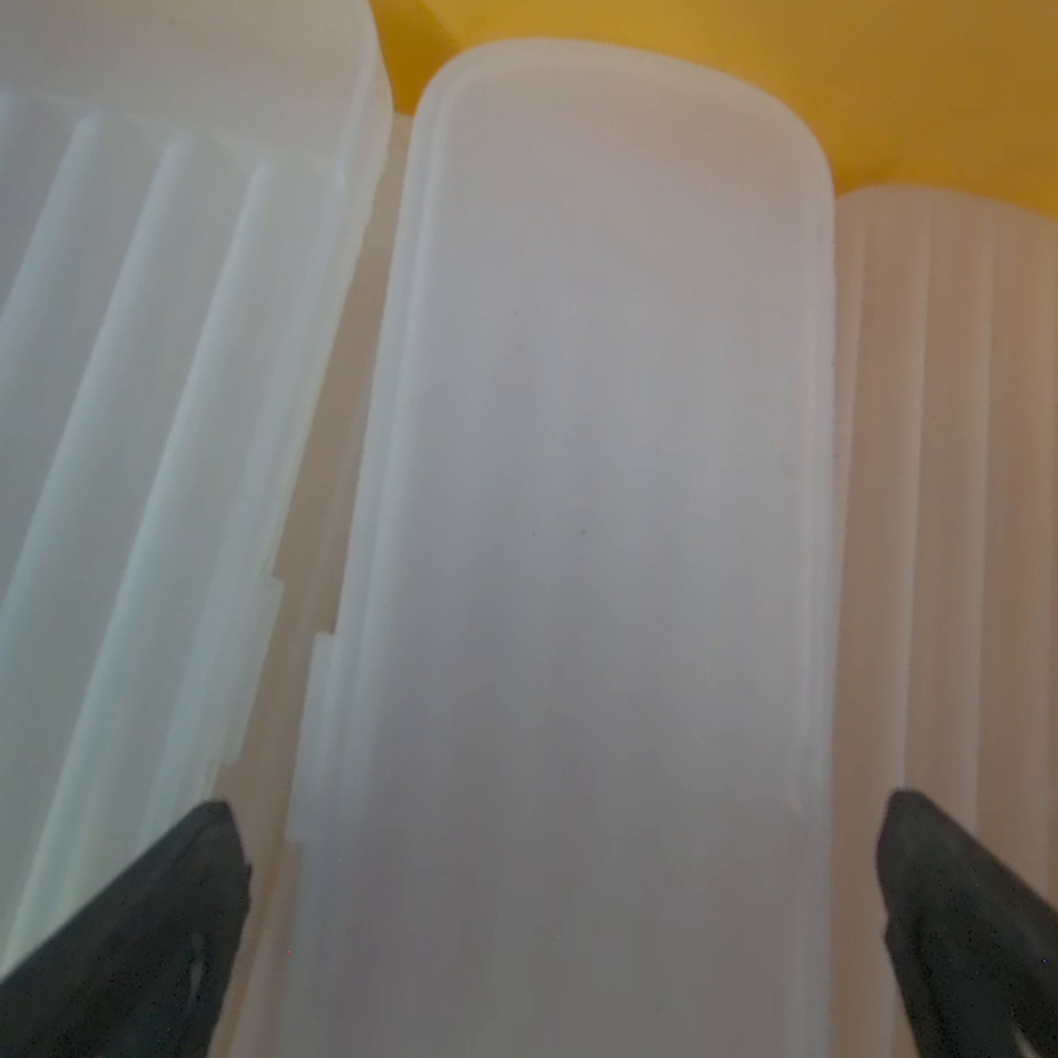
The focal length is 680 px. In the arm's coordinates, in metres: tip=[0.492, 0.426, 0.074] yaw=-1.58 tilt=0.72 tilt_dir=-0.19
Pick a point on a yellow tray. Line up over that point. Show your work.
Yellow tray: pixel (984, 58)
Spot straight below the gripper: (540, 809)
Offset right in the image ≈ 0.078 m
Offset up in the image ≈ 0.123 m
Image right, in the arm's axes = (cos(yaw), sin(yaw)) = (cos(-1.58), sin(-1.58)) = (-0.009, -1.000)
Image up, in the arm's axes = (-sin(yaw), cos(yaw)) = (1.000, -0.009)
Move = offset right * image right + offset up * image up = 0.078 * (-0.009, -1.000) + 0.123 * (1.000, -0.009) = (0.122, -0.079) m
Goal = tip + move = (0.492, 0.426) + (0.122, -0.079) = (0.614, 0.347) m
Distance to move = sqrt(0.122^2 + (-0.079)^2) = 0.145 m
Lined up to begin with (within 0.02 m)? 0.145 >= 0.02, so no
